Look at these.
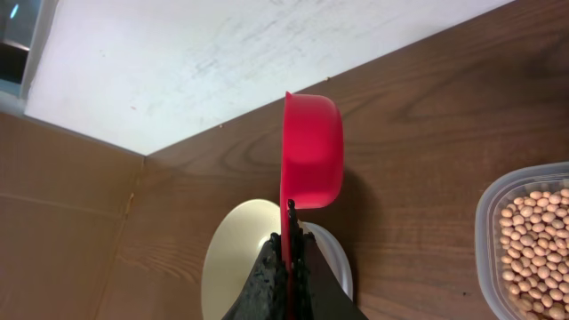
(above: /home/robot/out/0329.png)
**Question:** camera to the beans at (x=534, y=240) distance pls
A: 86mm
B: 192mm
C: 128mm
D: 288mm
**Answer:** B

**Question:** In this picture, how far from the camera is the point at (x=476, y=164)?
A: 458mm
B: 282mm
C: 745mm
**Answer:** B

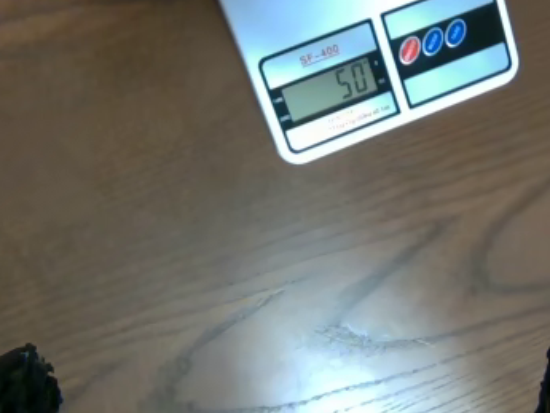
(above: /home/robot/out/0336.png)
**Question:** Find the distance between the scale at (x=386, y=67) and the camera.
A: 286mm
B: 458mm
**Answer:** A

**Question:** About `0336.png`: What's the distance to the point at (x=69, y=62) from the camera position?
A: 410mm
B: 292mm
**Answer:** B

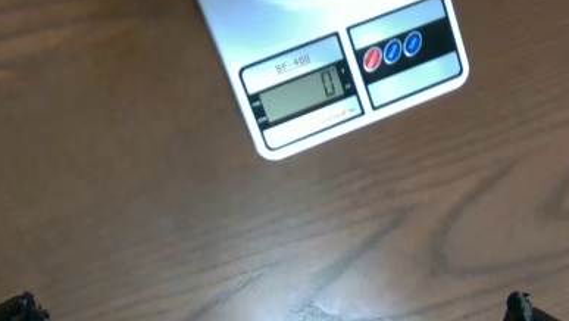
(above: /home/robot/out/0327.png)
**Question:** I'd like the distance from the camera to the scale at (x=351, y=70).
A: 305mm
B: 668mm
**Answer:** A

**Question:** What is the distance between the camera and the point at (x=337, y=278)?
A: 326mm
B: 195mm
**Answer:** A

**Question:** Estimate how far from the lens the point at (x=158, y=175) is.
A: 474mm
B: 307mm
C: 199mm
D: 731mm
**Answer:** B

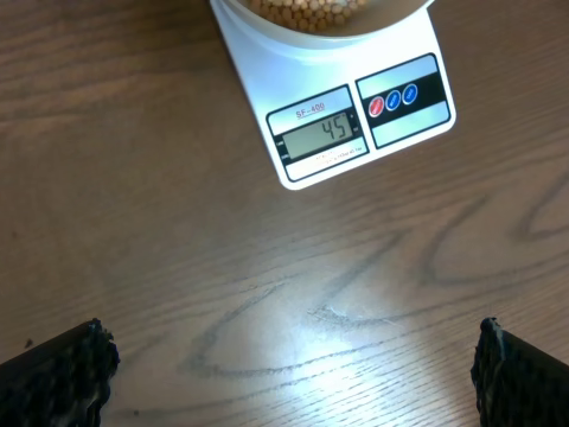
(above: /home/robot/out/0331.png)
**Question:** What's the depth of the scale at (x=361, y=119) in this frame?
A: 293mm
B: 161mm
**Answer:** A

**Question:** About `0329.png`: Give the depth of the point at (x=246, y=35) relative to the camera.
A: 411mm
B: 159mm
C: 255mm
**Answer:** A

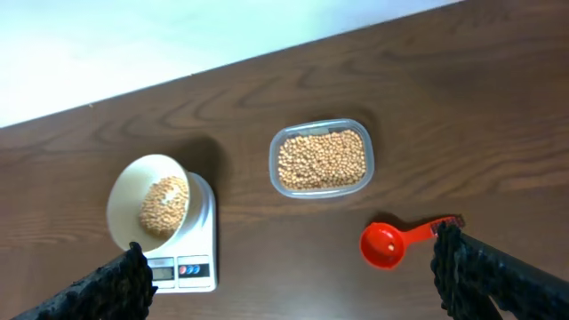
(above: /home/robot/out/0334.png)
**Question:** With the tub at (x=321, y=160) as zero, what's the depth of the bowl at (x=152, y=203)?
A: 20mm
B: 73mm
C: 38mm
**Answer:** B

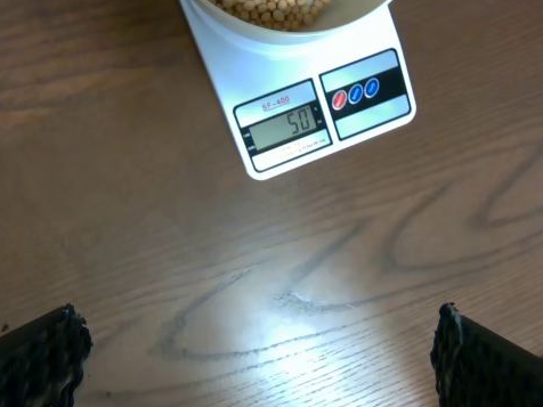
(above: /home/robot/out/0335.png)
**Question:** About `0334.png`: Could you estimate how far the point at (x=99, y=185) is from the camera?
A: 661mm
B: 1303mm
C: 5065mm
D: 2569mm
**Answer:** A

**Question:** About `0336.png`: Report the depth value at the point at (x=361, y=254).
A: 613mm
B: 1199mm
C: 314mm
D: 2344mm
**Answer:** C

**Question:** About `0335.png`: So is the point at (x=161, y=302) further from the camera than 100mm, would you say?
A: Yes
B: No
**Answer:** A

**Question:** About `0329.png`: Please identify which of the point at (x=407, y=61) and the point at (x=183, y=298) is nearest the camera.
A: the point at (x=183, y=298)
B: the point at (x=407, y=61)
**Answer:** B

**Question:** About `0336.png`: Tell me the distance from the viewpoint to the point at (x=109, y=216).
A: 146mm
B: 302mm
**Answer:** B

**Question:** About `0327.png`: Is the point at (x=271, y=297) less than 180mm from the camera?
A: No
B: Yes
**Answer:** A

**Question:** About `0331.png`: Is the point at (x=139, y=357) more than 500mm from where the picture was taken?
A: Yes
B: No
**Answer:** B

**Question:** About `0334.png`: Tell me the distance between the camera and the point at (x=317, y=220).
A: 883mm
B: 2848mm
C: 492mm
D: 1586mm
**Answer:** C

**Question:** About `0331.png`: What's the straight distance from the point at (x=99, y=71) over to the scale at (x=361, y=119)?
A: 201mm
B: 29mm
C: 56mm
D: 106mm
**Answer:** A

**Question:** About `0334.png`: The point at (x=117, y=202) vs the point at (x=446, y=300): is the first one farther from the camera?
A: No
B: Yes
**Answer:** B

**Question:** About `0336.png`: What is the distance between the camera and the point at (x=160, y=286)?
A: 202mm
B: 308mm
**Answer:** B

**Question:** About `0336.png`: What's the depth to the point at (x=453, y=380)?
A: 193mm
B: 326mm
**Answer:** B

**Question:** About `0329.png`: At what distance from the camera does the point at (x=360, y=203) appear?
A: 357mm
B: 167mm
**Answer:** A

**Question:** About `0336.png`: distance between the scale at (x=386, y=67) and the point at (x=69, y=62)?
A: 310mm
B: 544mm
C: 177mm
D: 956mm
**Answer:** C

